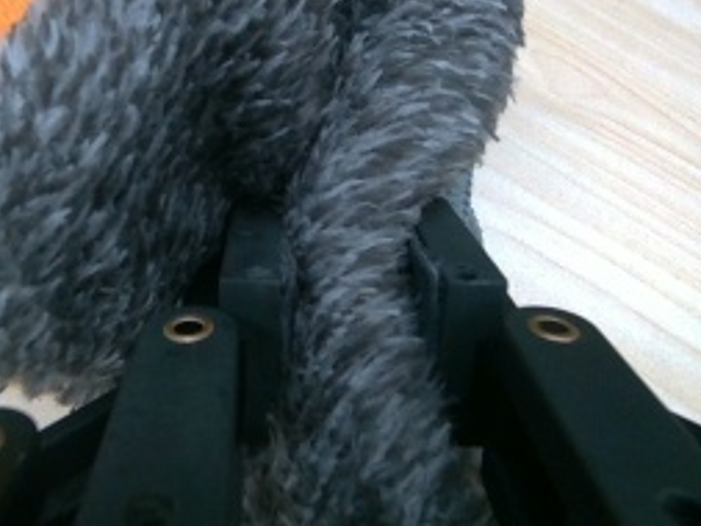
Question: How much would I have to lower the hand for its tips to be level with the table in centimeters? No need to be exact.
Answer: 7

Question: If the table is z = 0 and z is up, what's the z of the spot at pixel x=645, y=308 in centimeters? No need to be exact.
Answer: 0

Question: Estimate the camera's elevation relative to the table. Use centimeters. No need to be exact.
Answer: 18

